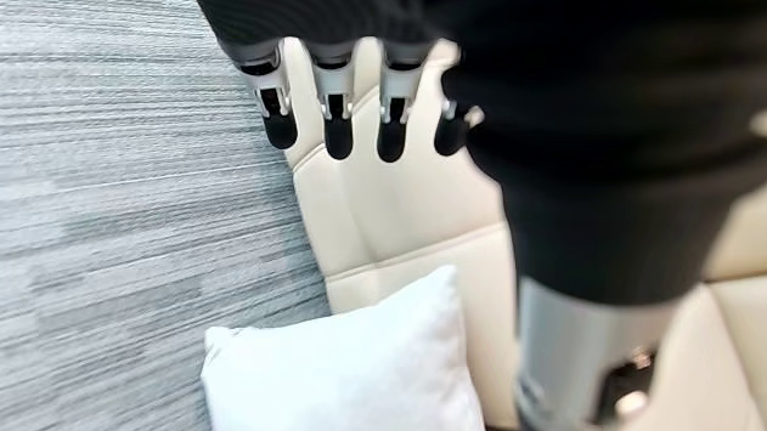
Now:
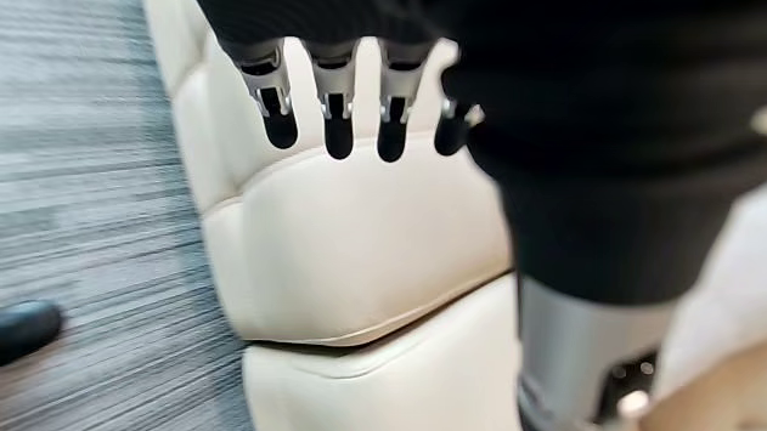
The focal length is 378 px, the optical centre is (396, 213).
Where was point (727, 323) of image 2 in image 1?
out of view
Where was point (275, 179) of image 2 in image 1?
[431, 258]
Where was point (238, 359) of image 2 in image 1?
hidden
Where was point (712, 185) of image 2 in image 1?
on the gripper
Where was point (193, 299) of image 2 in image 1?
hidden
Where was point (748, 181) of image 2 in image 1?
on the gripper
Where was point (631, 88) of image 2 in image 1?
on the gripper
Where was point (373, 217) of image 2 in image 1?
hidden
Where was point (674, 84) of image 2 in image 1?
on the gripper
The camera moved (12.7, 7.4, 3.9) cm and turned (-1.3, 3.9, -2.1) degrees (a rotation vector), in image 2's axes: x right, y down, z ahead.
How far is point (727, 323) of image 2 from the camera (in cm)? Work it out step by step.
Same point in image 1: out of view, so can't triangulate
Estimated depth: about 47.5 cm
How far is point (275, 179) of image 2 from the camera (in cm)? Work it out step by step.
Same point in image 1: (431, 258)
Lens distortion: small
Corrected for the turn = (431, 258) rotated by (1.3, -3.9, 2.1) degrees = (404, 250)
Parallax in x = 404 - 275 = 129 px
Pixels from centre = 404 - 396 = 8 px
Depth = (focal length * move right - pixels from centre * move ahead) / parallax = (378 * 12.7 - 8 * 3.9) / 129 = (4800.6 - 31.2) / 129 = 4769.4 / 129 = 37.0 cm
